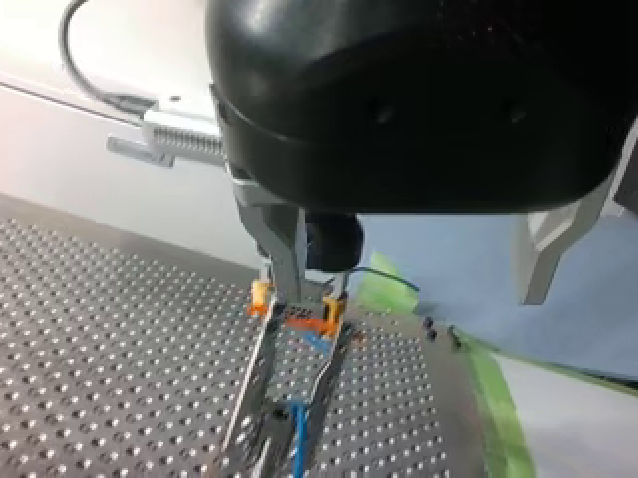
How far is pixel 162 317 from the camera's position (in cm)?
51.9

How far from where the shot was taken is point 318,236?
15.57 inches

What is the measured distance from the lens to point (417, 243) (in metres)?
0.944

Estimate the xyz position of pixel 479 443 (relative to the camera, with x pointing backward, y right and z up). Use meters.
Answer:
(-0.466, 0.126, -0.161)

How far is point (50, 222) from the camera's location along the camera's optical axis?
0.650 metres

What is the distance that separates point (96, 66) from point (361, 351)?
2.737 ft

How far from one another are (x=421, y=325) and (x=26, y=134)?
0.833m

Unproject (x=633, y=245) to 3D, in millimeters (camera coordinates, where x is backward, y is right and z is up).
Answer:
(-1014, 543, -12)

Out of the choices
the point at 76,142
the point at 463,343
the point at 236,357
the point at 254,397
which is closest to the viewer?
the point at 254,397

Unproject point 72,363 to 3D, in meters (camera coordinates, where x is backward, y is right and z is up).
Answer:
(-0.425, -0.166, -0.085)

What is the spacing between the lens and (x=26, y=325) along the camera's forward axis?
452 mm

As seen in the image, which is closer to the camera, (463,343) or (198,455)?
(198,455)

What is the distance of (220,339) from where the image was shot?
0.511 meters

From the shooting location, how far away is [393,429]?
45.1 centimetres

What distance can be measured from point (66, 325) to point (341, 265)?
21.7 centimetres

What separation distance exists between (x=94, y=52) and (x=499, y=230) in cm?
78.5

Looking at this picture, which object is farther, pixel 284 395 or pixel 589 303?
pixel 589 303

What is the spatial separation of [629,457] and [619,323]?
307mm

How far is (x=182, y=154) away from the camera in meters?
0.330

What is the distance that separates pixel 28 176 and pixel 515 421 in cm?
98.0

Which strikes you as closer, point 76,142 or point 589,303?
point 589,303

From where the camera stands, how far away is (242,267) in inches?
26.77

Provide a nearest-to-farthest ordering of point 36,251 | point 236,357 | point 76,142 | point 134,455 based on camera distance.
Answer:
point 134,455 → point 236,357 → point 36,251 → point 76,142
